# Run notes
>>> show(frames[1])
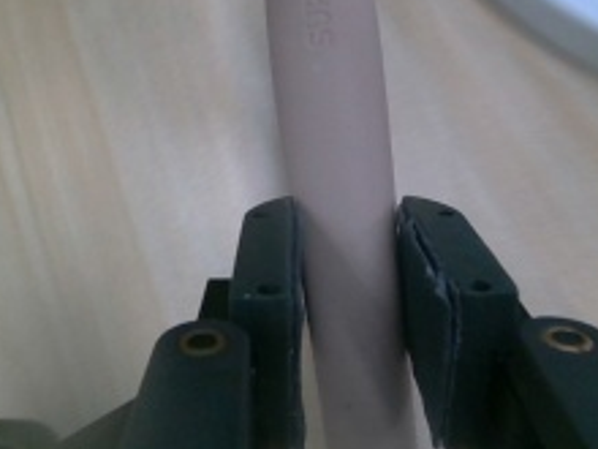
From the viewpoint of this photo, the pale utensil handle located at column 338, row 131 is 9.5 centimetres away.
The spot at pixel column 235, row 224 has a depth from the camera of 13.8 centimetres.
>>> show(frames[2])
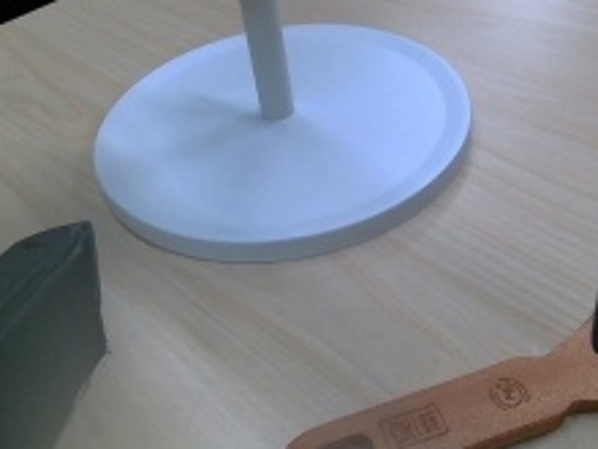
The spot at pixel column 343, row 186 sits 27.3 centimetres from the camera.
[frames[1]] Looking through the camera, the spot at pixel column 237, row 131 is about 14.7 centimetres away.
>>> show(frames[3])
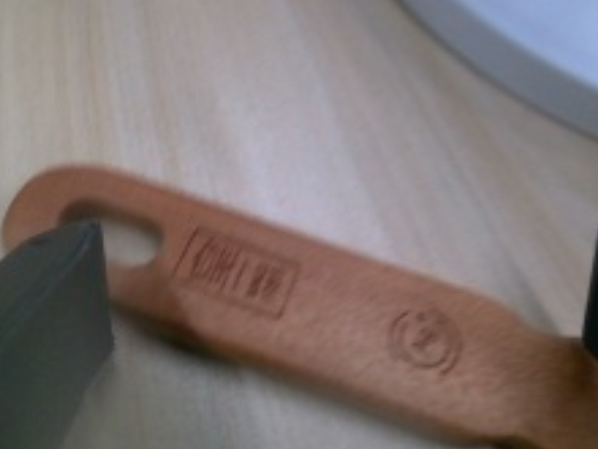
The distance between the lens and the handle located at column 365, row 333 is 9.9 centimetres.
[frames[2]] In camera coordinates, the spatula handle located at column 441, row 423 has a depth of 18.6 centimetres.
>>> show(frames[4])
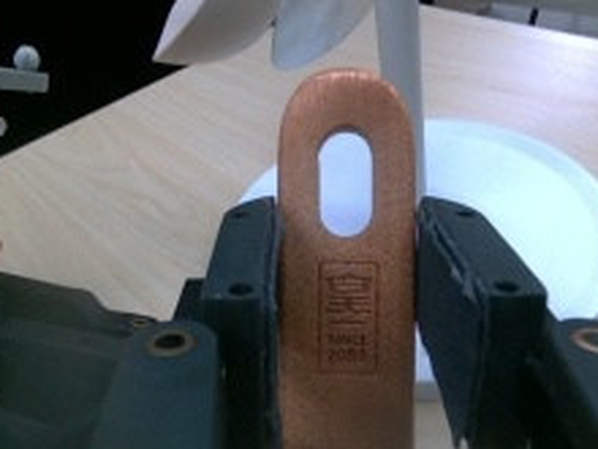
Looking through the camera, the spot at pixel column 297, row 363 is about 9.4 centimetres away.
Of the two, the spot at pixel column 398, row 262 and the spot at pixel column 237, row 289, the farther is the spot at pixel column 398, row 262.
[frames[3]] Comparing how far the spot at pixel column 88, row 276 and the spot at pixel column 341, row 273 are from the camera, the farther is the spot at pixel column 341, row 273.
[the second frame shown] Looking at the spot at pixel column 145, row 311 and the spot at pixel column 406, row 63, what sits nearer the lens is the spot at pixel column 145, row 311.
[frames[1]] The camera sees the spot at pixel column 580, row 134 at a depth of 14.4 centimetres.
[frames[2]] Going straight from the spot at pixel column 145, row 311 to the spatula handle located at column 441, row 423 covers 12.7 centimetres.
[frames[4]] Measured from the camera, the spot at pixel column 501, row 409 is 7.3 centimetres away.
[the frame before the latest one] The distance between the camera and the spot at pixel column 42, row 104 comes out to 12.7 centimetres.
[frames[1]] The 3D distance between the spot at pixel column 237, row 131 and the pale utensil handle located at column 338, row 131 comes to 5.7 centimetres.
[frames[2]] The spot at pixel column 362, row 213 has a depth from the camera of 25.7 centimetres.
